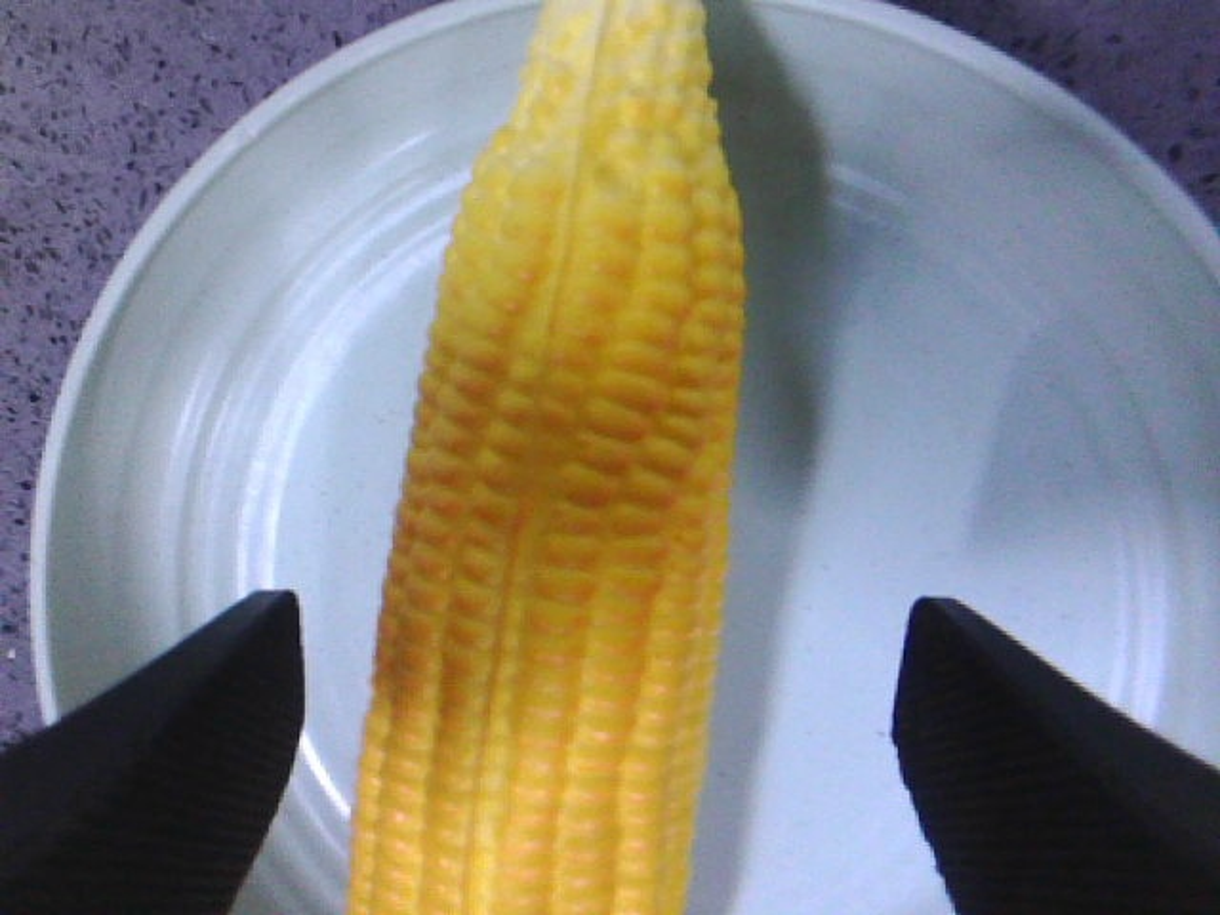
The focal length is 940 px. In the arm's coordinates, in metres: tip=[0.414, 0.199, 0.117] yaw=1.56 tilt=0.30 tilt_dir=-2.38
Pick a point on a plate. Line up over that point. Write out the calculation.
Plate: pixel (980, 410)
Spot straight below the gripper: (613, 660)
Error right in the picture ≈ 0.049 m
Error up in the picture ≈ 0.031 m
Picture right, in the arm's axes = (cos(yaw), sin(yaw)) = (cos(1.56), sin(1.56)) = (0.011, 1.000)
Picture up, in the arm's axes = (-sin(yaw), cos(yaw)) = (-1.000, 0.011)
Move = error right × picture right + error up × picture up = 0.049 × (0.011, 1.000) + 0.031 × (-1.000, 0.011) = (-0.030, 0.049) m
Target = tip + move = (0.414, 0.199) + (-0.030, 0.049) = (0.384, 0.248) m
Length of the move = √((-0.030)² + 0.049²) = 0.057 m
Lined up already (within 0.02 m)? 0.057 ≥ 0.02, so no
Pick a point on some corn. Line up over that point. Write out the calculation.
Corn: pixel (548, 628)
Spot straight below the gripper: (613, 660)
Error right in the picture ≈ -0.007 m
Error up in the picture ≈ 0.006 m
Picture right, in the arm's axes = (cos(yaw), sin(yaw)) = (cos(1.56), sin(1.56)) = (0.011, 1.000)
Picture up, in the arm's axes = (-sin(yaw), cos(yaw)) = (-1.000, 0.011)
Move = error right × picture right + error up × picture up = -0.007 × (0.011, 1.000) + 0.006 × (-1.000, 0.011) = (-0.006, -0.007) m
Target = tip + move = (0.414, 0.199) + (-0.006, -0.007) = (0.408, 0.192) m
Length of the move = √((-0.006)² + (-0.007)²) = 0.009 m
Lined up already (within 0.02 m)? 0.009 < 0.02, so yes
